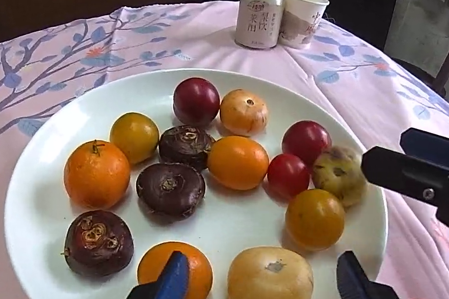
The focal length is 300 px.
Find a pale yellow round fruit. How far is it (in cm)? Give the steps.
Position in the image: (270, 281)
Endpoints: (227, 285), (313, 285)
Size in the image = 313 - 227 = 86 px
Real size: about 4.2 cm
Distance = focal length * real size / size in the image = 300 * 4.2 / 86 = 14.7 cm
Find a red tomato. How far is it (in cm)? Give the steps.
Position in the image: (286, 175)
Endpoints: (269, 186), (304, 164)
Size in the image = sqrt((304 - 269)^2 + (186 - 164)^2) = 41 px
Real size: about 2.9 cm
Distance = focal length * real size / size in the image = 300 * 2.9 / 41 = 21.2 cm
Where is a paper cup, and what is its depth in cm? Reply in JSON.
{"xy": [303, 8], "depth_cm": 38.2}
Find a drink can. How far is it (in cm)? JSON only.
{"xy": [259, 17], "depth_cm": 37.6}
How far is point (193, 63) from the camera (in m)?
0.35
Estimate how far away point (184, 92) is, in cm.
22.8
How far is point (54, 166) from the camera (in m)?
0.18
